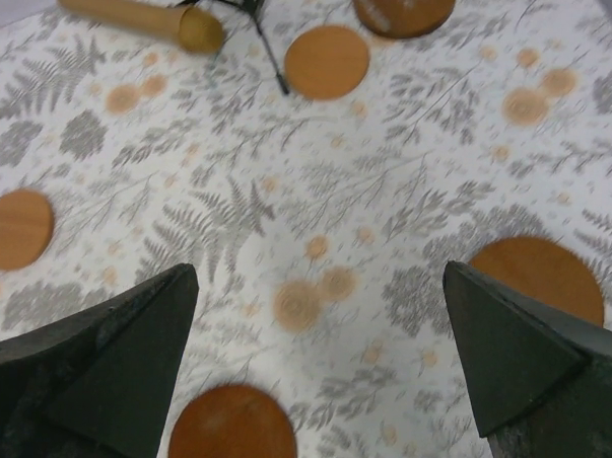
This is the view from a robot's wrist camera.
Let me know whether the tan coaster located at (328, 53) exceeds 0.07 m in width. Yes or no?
yes
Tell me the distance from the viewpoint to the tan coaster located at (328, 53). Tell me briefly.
0.459 m, roughly.
